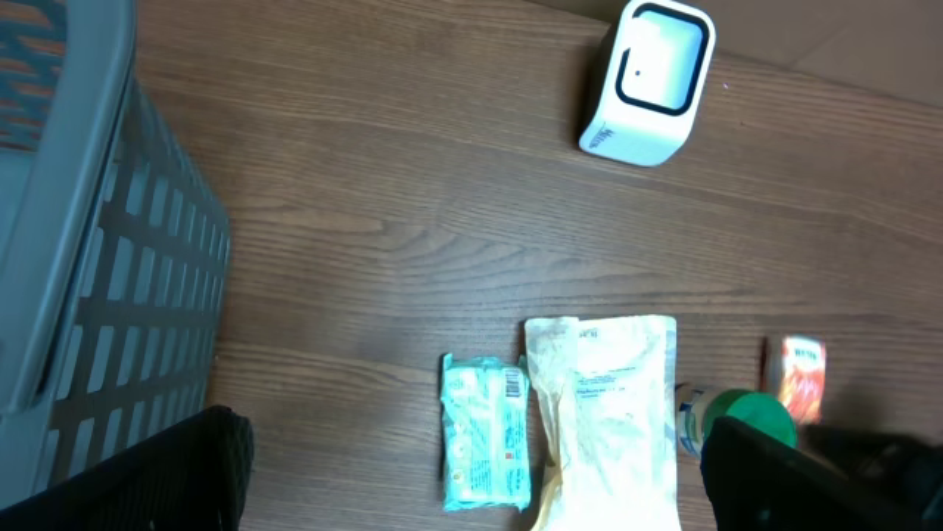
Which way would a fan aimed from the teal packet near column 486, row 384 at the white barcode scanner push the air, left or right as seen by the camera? right
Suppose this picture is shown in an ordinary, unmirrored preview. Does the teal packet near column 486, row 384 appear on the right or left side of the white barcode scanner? left
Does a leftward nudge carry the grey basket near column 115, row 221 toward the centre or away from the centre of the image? away from the centre
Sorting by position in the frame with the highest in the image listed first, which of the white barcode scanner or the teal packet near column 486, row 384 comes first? the white barcode scanner
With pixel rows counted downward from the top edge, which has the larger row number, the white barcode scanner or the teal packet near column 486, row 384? the teal packet
